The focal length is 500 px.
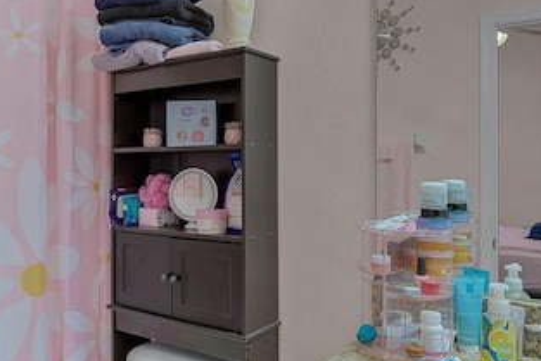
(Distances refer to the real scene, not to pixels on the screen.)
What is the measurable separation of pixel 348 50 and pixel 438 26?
0.77ft

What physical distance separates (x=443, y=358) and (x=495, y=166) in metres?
0.46

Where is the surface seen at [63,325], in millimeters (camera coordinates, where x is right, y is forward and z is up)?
(-688, 1612, -478)

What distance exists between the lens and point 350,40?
4.54 ft

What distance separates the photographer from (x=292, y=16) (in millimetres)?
1471

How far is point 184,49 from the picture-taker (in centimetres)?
141

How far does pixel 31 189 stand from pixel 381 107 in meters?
1.05

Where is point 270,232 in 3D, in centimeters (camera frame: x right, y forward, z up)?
(0, 147, -15)

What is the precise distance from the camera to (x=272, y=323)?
4.90 ft

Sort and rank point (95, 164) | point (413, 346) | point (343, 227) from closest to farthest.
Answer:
point (413, 346), point (343, 227), point (95, 164)

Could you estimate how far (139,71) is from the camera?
153 cm

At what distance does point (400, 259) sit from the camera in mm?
1289

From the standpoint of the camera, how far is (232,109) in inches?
62.2

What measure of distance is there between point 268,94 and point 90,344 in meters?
1.04

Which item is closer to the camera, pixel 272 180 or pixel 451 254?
pixel 451 254

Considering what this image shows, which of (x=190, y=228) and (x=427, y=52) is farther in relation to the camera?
(x=190, y=228)

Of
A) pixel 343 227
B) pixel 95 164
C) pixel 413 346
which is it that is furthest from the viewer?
pixel 95 164

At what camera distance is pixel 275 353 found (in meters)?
1.51

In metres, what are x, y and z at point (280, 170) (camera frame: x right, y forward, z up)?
(0.03, 1.51, 0.03)

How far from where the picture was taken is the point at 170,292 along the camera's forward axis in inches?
58.8

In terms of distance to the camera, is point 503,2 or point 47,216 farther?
point 47,216

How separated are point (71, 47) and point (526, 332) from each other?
1.53m

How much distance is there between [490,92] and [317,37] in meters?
0.48
